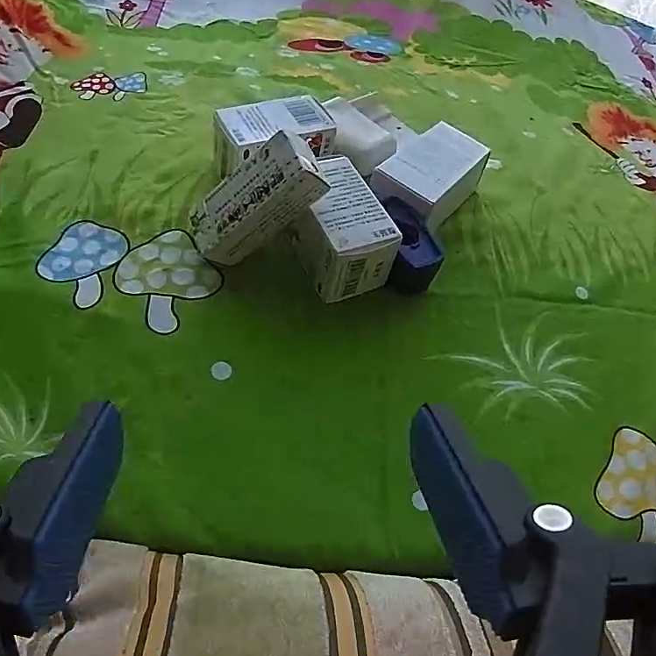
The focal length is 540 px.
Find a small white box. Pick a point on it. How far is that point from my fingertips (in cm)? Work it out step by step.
Where the fingertips would meet: at (261, 405), depth ≈ 13.1 cm
Small white box: at (348, 238), depth ≈ 26.1 cm
Ahead = object depth − fingertip depth = 26.1 − 13.1 = 13.0 cm
Right of the fingertips ≈ 4.2 cm
Down from the fingertips ≈ -4.7 cm
Distance = √(ahead² + right² + down²) = √(13.0² + 4.2² + (-4.7)²) = 14.4 cm
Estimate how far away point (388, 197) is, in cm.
30.5
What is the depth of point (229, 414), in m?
0.24
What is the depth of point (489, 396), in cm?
25.6
